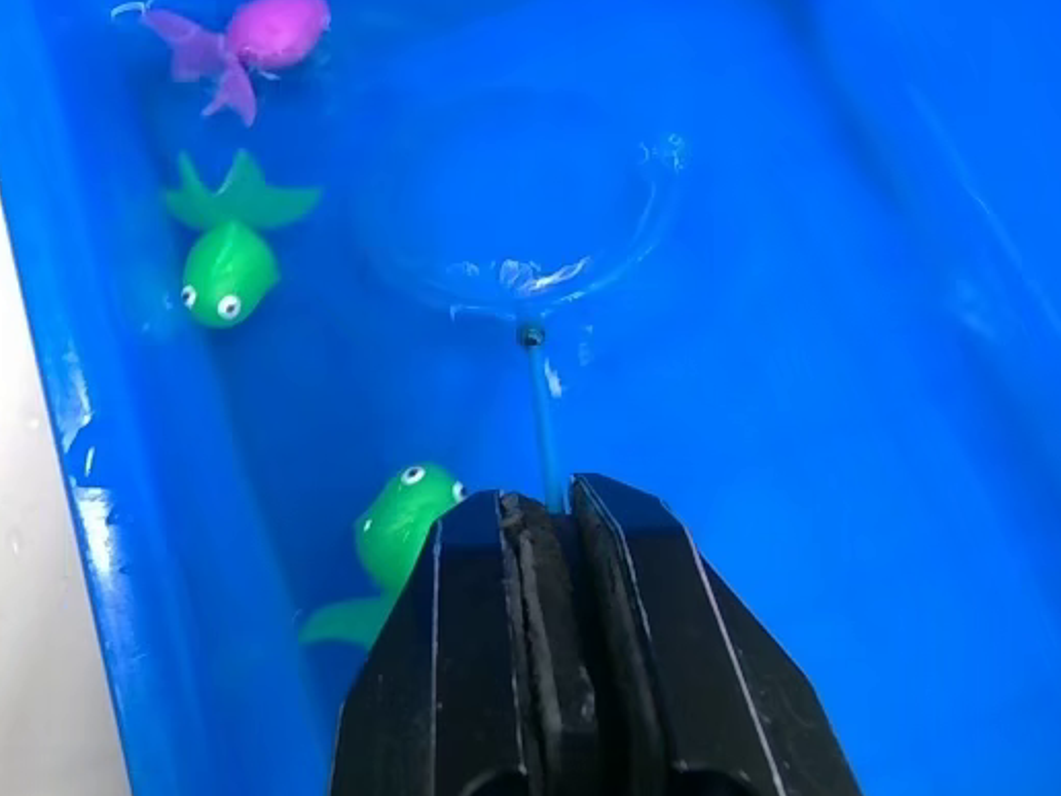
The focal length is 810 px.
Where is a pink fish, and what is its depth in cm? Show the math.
Position in the image: (260, 35)
Edge pixels: (235, 12), (250, 124)
Size in pixels = sqrt((250 - 235)^2 + (124 - 12)^2) = 113 px
Physical size: about 2.7 cm
Distance from the camera = focal length * physical size / size in pixels = 810 * 2.7 / 113 = 19.4 cm
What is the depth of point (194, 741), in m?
0.097
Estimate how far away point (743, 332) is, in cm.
17.4
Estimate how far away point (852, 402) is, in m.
0.170
